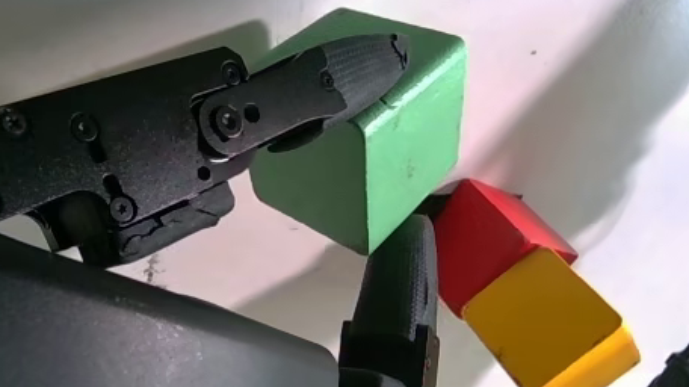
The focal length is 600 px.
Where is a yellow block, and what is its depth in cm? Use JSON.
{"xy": [550, 328], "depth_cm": 23.2}
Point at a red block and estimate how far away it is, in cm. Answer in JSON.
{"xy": [485, 227], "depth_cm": 26.3}
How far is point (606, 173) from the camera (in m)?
0.33
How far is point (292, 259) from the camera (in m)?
0.27
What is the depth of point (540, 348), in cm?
23.1
